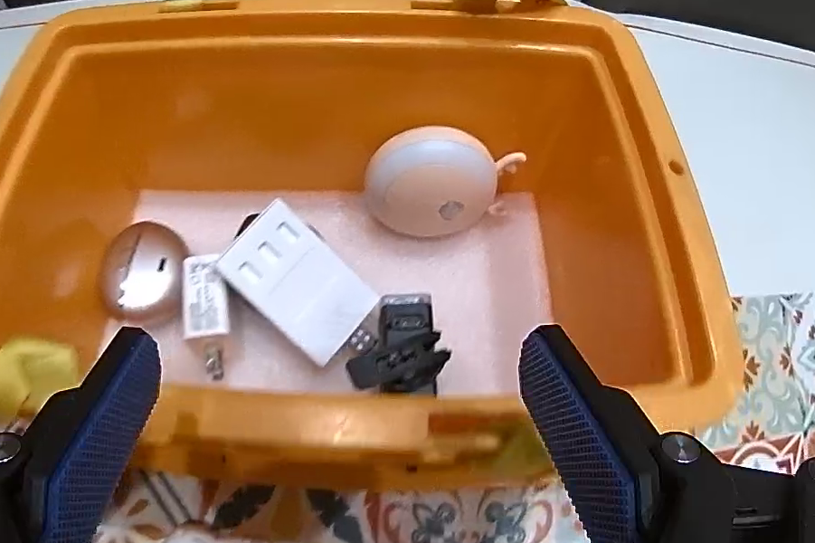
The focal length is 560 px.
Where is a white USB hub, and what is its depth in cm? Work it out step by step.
Position in the image: (299, 294)
Endpoints: (244, 231), (353, 334)
Span in the image = sqrt((353 - 244)**2 + (334 - 231)**2) = 150 px
Actual span ~ 7.5 cm
Depth = focal length * actual span / span in the image = 560 * 7.5 / 150 = 28.0 cm
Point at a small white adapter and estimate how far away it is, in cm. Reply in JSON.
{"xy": [204, 299], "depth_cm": 26.8}
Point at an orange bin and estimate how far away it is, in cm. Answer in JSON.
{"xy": [684, 253], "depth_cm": 16.8}
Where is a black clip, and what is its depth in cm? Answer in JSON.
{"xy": [403, 344], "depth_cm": 25.6}
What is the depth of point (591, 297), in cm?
24.1
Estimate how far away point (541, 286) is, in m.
0.303
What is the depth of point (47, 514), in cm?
6.2
